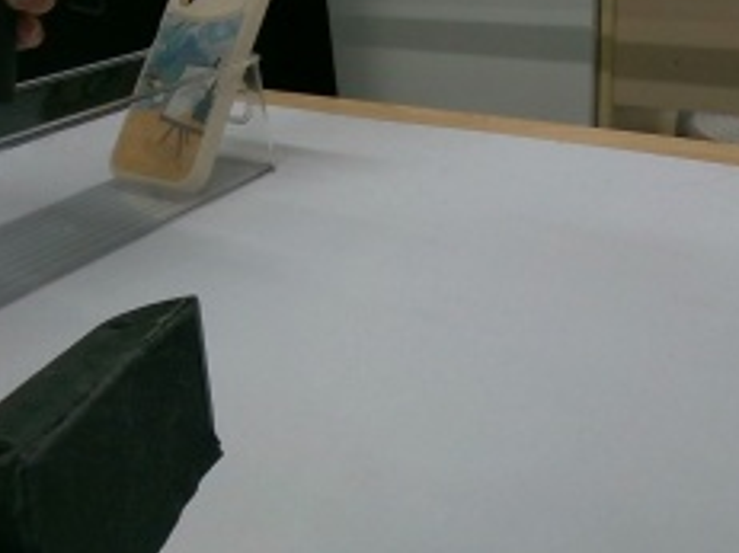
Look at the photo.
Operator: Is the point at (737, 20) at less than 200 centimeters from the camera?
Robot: Yes.
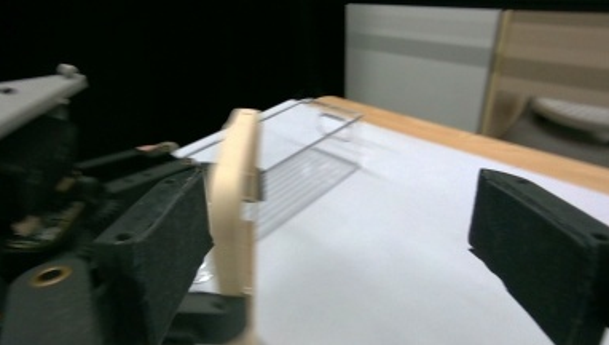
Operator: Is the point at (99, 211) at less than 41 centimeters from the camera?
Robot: Yes.
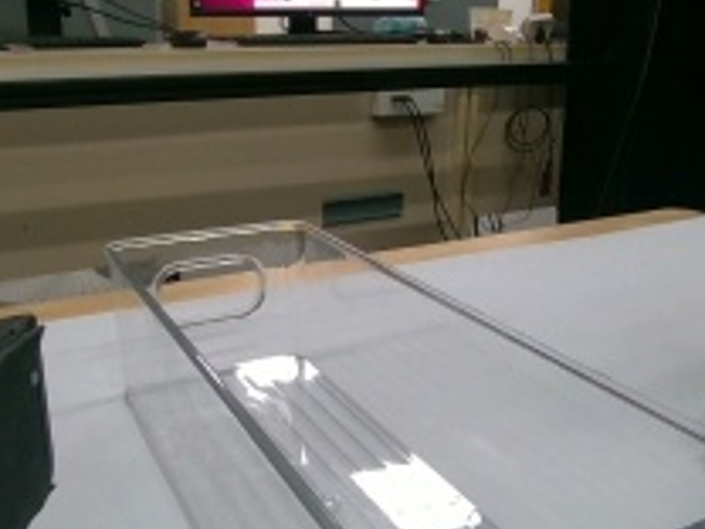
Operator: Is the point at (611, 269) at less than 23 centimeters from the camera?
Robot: No.
